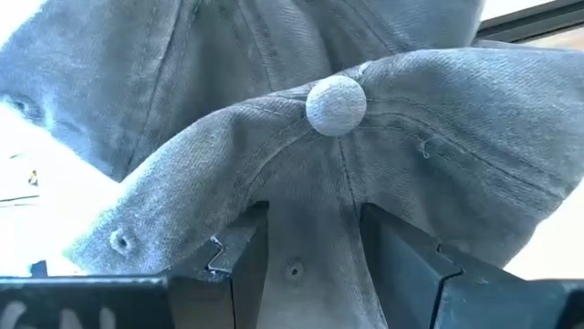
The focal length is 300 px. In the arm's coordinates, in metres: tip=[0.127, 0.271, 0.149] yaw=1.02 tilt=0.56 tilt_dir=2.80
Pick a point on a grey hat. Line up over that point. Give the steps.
Grey hat: pixel (366, 156)
Where the gripper would land: (321, 218)
Error right in the image ≈ 0.016 m
Error up in the image ≈ 0.019 m
Image right, in the arm's axes = (cos(yaw), sin(yaw)) = (cos(1.02), sin(1.02)) = (0.523, 0.852)
Image up, in the arm's axes = (-sin(yaw), cos(yaw)) = (-0.852, 0.523)
Move = error right × image right + error up × image up = 0.016 × (0.523, 0.852) + 0.019 × (-0.852, 0.523) = (-0.008, 0.024) m
Target = tip + move = (0.127, 0.271) + (-0.008, 0.024) = (0.119, 0.295) m
Length of the move = √((-0.008)² + 0.024²) = 0.025 m
Lined up before the move (within 0.02 m)? 0.025 ≥ 0.02, so no
